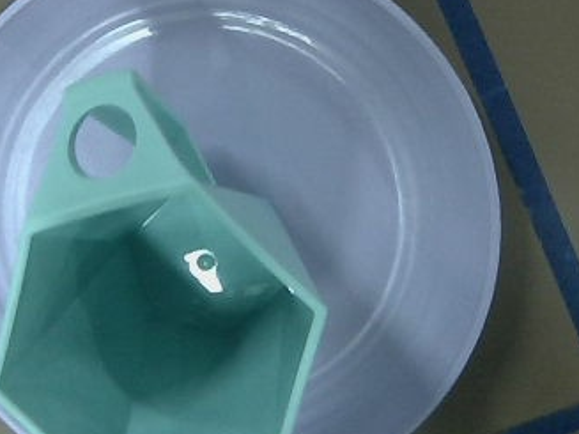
Q: Say the depth of the spot at pixel (x=500, y=245). Answer in inches. Roughly is fine.
A: 11
Q: Could you estimate how far the spot at pixel (x=454, y=114) is from the camera? Answer in inches. Roughly is fine.
A: 11
Q: From the camera, how far is the spot at pixel (x=537, y=286)? Answer in inches. Roughly is fine.
A: 12
Q: Tell me how far into the scene the spot at pixel (x=342, y=303) sits, measured from the camera. Answer in inches. Roughly is fine.
A: 12
Q: Pick the farther one: the spot at pixel (x=100, y=371) or the spot at pixel (x=193, y=229).
A: spot at pixel (x=193, y=229)
